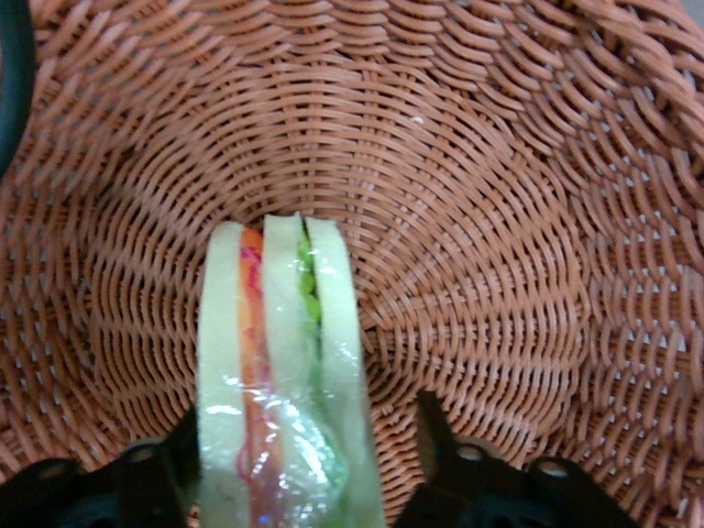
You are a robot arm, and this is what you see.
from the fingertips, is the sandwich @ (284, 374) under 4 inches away Yes
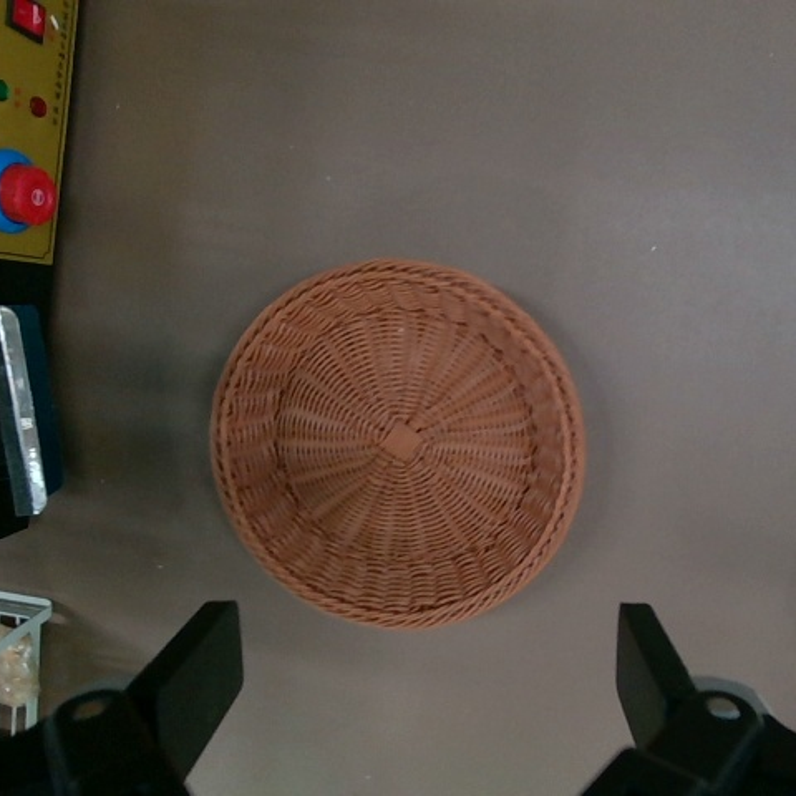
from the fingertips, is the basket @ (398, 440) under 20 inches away Yes
